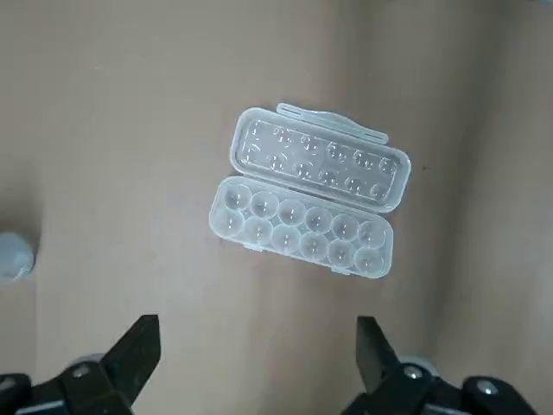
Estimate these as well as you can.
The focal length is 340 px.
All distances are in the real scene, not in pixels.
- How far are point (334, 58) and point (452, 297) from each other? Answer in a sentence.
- Point (334, 58) and point (452, 297) sit about 0.478 m from each other.
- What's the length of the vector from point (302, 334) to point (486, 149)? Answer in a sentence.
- The Euclidean distance from point (302, 334) to point (486, 149) measures 0.465 m.
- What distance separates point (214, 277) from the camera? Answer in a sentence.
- The z-distance from the camera to point (214, 277) is 0.602 m.
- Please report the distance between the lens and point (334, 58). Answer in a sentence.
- The range from the camera to point (334, 58) is 0.558 m.
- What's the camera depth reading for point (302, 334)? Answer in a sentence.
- The camera depth at point (302, 334) is 0.618 m.
